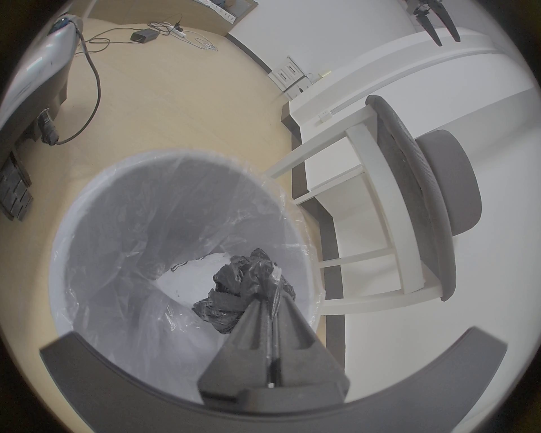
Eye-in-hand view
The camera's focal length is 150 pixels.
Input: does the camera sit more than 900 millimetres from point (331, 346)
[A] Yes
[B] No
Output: B
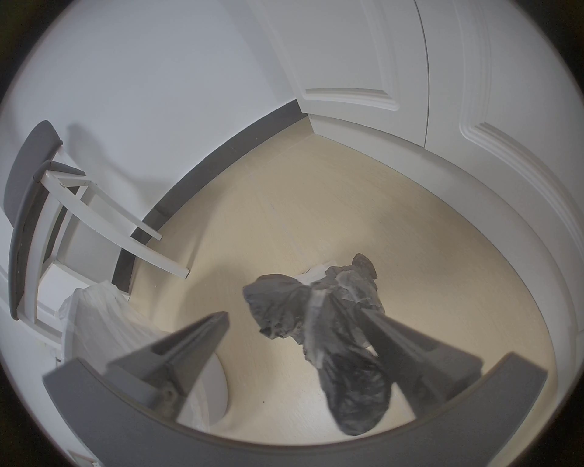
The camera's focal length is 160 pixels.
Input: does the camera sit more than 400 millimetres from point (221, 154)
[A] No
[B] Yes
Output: B
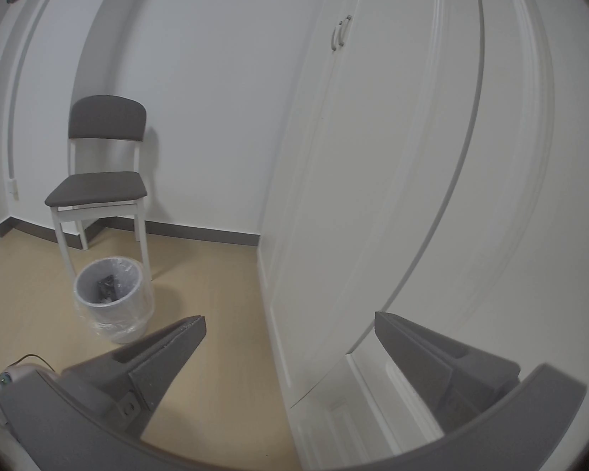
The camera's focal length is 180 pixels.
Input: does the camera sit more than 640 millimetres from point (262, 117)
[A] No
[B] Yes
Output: B
